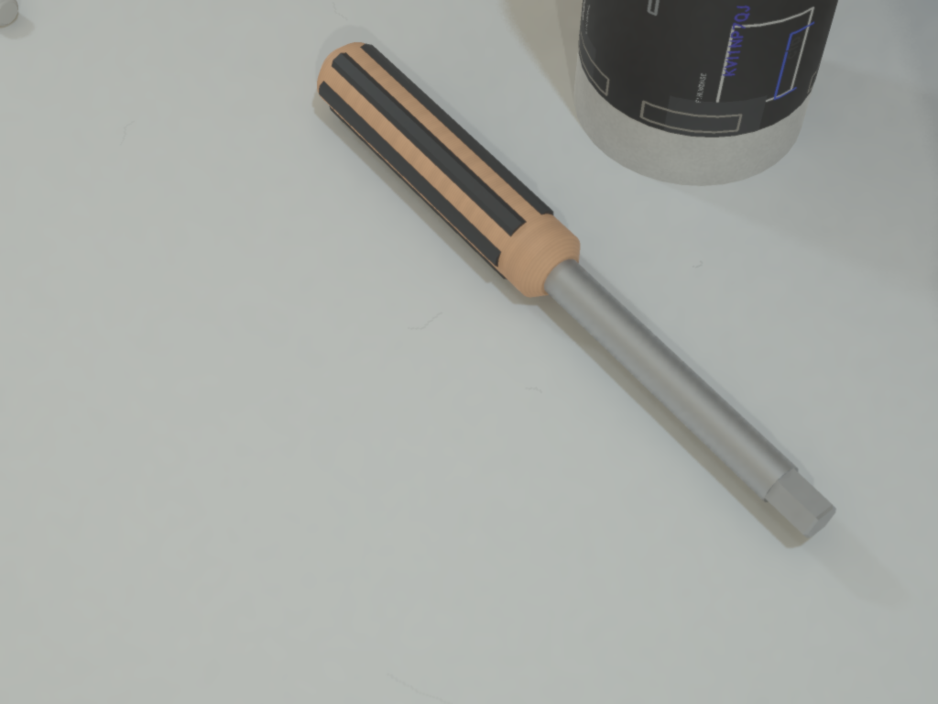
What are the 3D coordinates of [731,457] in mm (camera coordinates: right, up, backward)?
(48, -19, -257)

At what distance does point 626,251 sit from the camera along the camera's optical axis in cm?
29.9

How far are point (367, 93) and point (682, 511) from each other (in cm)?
11.3

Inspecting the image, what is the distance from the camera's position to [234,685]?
0.790ft

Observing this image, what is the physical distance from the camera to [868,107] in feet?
1.068

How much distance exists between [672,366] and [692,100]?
60 millimetres

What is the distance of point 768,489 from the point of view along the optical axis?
0.829 ft

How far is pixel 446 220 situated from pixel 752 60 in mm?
70

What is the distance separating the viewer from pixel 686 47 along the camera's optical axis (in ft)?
0.917

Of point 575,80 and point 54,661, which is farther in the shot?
point 575,80

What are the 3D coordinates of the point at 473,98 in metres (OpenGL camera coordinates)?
(0.001, 0.058, -0.325)

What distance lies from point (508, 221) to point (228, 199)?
65mm

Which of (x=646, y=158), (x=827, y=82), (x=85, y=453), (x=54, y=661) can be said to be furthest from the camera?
(x=827, y=82)

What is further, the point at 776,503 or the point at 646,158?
the point at 646,158

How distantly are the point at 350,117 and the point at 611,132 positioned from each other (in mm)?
57

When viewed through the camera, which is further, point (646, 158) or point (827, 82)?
point (827, 82)

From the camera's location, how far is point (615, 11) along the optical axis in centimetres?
28.5

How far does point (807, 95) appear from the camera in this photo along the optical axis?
1.002 feet

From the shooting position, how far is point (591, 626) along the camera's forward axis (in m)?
0.248

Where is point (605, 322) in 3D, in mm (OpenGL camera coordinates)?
(26, 6, -273)

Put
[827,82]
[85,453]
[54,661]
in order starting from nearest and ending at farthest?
[54,661] < [85,453] < [827,82]

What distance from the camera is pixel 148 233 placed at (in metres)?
0.300

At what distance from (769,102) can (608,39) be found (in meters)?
0.036
